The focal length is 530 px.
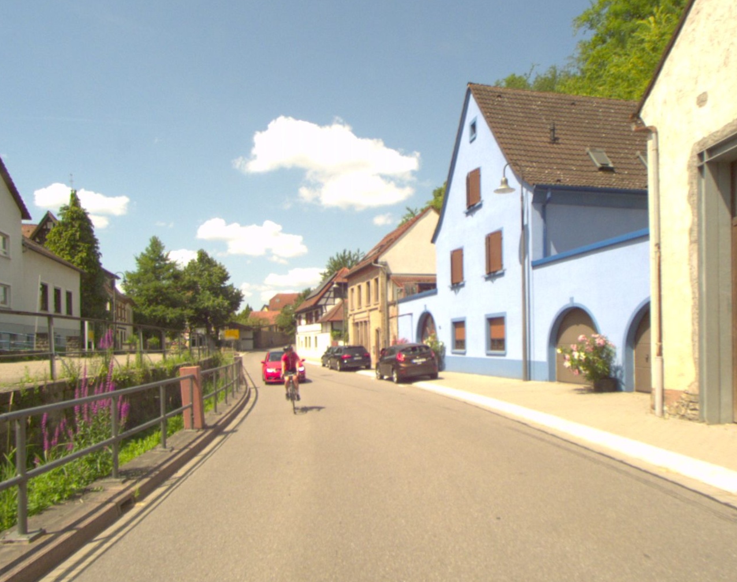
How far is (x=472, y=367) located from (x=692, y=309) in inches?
531

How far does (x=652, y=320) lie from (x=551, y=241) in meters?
8.28

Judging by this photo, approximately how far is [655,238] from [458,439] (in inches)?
192

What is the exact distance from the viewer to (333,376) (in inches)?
1014

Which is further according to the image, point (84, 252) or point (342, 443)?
point (84, 252)

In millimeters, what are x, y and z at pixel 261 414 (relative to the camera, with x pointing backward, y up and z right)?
(-12938, -3105, -2650)

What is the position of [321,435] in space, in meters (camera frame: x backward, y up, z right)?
(-9.51, -2.70, -0.85)

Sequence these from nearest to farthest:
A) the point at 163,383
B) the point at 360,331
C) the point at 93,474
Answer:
1. the point at 93,474
2. the point at 163,383
3. the point at 360,331

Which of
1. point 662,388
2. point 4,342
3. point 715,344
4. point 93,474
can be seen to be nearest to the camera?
point 93,474

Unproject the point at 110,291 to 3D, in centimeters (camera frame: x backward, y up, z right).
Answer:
(-4525, -23, -2183)

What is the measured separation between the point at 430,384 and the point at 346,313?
88.6 ft

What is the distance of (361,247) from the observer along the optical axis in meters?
75.0

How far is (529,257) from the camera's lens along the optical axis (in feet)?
56.0

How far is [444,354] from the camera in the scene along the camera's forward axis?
24637 mm

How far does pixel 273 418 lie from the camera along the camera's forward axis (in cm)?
1189

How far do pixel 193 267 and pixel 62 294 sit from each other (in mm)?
40149

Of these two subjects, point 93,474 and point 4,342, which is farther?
point 4,342

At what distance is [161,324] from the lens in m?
68.5

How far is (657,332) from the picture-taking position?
8.88m

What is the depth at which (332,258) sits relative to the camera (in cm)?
7455

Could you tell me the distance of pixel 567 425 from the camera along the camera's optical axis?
9178 mm

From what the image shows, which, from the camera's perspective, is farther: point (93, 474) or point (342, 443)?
point (342, 443)

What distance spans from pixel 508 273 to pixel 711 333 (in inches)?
422
